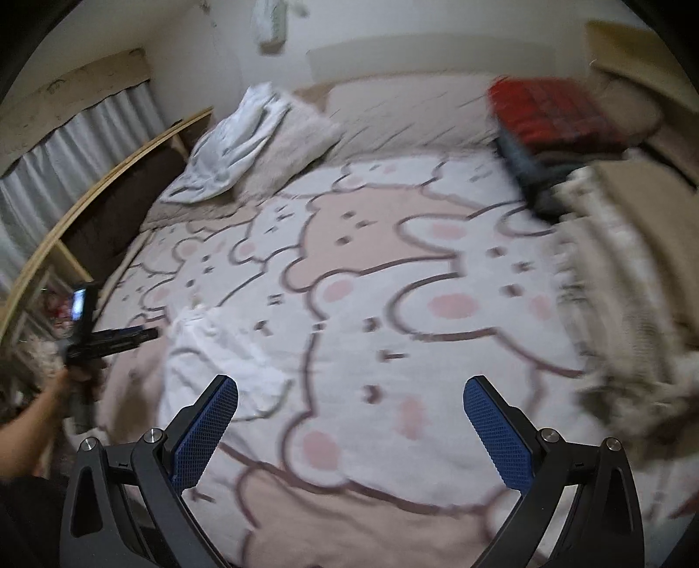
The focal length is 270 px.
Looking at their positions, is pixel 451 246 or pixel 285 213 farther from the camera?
pixel 285 213

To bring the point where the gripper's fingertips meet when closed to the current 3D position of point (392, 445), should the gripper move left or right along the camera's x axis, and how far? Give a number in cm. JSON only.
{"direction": "right", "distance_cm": 4.1}

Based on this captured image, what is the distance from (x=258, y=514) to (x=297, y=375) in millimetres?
183

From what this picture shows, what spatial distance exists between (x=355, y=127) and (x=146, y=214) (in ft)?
2.640

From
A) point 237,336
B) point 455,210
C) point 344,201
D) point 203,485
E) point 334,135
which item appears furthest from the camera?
point 334,135

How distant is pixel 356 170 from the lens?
67.5 centimetres

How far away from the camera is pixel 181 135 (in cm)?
100.4

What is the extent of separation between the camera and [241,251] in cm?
56.6

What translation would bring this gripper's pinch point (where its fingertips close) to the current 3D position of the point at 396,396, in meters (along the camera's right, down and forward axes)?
(0.048, 0.070, 0.153)

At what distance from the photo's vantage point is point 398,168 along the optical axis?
628mm

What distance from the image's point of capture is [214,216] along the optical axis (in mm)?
706

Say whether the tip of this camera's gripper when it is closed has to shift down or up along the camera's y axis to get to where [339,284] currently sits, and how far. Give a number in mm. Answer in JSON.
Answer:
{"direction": "up", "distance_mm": 60}

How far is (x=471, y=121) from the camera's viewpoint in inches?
22.96

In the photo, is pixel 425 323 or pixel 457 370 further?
pixel 425 323

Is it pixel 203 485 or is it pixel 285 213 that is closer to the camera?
pixel 203 485

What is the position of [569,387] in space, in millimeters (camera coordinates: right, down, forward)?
(249, 100, 221)

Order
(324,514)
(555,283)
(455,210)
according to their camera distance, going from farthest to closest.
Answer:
(455,210) → (555,283) → (324,514)

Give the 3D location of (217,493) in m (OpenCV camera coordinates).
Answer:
(-0.160, 0.231, 0.232)

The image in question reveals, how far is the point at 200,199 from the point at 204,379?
587 mm

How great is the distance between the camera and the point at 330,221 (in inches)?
21.35

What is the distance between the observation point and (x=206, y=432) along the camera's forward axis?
7.8cm

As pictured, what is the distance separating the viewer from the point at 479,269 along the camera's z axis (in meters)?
0.371

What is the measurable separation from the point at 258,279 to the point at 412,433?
1.227 feet

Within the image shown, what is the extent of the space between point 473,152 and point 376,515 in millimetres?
799

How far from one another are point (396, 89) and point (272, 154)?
1.482 ft

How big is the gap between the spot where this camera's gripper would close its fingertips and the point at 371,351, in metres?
0.202

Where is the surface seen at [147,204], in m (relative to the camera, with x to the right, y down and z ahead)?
(-0.764, -0.359, 0.750)
